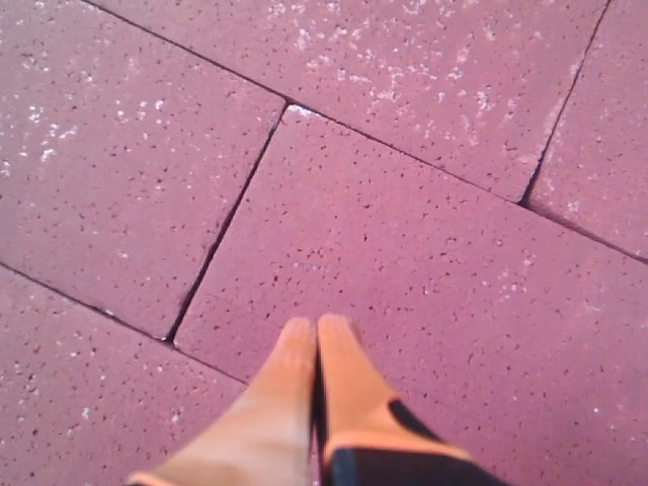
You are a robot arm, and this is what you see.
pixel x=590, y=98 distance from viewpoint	22.9 centimeters
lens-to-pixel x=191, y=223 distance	22.1 centimeters
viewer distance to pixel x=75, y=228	21.9 centimeters
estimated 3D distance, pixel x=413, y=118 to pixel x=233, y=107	8.2 centimeters
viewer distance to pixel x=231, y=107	22.6 centimeters
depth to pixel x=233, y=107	22.6 centimeters
